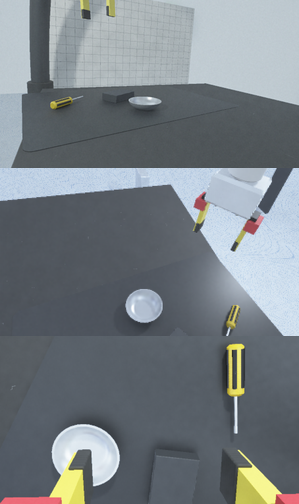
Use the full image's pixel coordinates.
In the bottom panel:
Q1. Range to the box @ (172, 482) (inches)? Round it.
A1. 15 inches

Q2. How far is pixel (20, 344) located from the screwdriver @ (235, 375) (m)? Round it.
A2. 0.27 meters

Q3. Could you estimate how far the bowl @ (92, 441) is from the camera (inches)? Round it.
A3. 15 inches

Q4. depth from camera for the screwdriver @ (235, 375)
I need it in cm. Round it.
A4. 33 centimeters

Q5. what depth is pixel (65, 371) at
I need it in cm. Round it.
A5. 34 centimeters

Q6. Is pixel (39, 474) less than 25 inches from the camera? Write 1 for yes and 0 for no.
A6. 1

